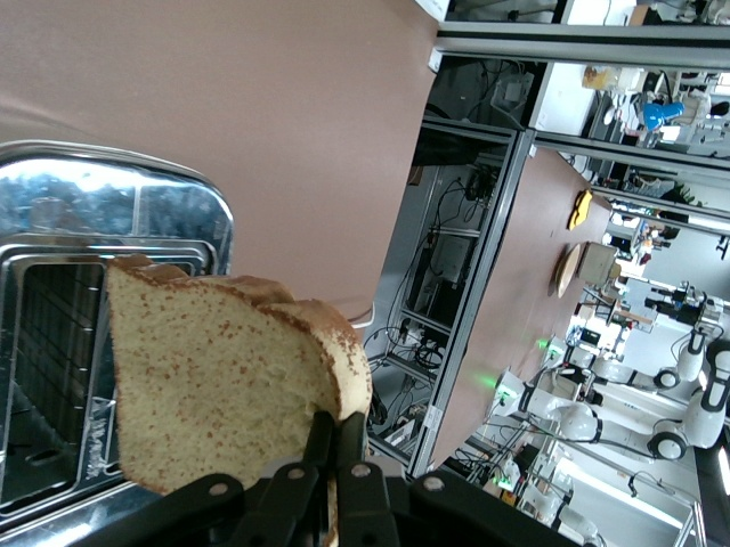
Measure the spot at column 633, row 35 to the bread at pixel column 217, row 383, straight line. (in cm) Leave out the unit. 60.6
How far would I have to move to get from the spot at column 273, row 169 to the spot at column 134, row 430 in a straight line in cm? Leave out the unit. 38.5
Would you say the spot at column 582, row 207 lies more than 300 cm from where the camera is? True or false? False.
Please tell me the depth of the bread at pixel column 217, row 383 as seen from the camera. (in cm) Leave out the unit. 17.4
